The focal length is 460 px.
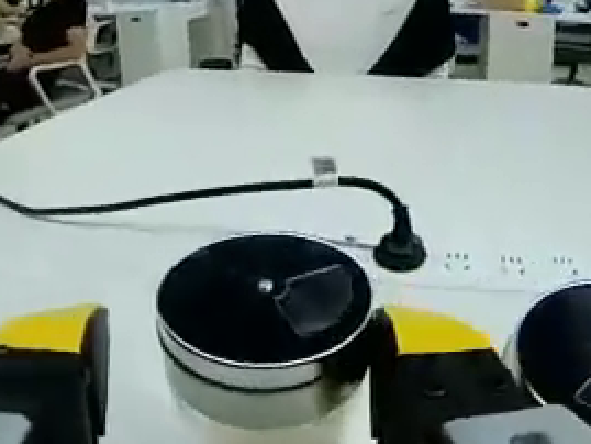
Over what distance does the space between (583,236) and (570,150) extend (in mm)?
198

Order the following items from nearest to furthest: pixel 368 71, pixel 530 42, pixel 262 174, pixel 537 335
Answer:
pixel 537 335, pixel 262 174, pixel 368 71, pixel 530 42

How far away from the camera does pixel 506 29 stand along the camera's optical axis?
216.7 cm

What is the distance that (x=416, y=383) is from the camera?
8.3cm

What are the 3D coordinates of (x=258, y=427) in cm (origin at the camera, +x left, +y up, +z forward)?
(0.7, -5.0, 10.3)

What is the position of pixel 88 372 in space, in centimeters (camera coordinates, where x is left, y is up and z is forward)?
(3.7, -3.1, 7.9)

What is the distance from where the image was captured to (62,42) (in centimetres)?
164.1

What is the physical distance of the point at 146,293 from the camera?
29.6cm

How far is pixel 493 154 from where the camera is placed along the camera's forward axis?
1.602 feet

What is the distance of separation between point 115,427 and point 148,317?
87mm

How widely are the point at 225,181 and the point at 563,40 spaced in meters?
3.468

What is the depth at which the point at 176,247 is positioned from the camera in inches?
13.64

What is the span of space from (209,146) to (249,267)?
434mm

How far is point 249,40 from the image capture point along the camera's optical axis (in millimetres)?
944

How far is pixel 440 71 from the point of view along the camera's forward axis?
2.854 feet

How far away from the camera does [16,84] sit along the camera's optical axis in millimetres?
1594

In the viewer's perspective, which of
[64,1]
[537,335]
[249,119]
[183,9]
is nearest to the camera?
[537,335]

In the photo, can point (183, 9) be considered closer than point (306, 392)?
No

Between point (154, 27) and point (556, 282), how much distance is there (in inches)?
123.89

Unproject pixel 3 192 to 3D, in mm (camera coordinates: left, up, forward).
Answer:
(301, 16, 415)

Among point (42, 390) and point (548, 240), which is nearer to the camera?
point (42, 390)

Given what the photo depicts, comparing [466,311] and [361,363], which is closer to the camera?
[361,363]

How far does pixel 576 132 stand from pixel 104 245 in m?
0.568
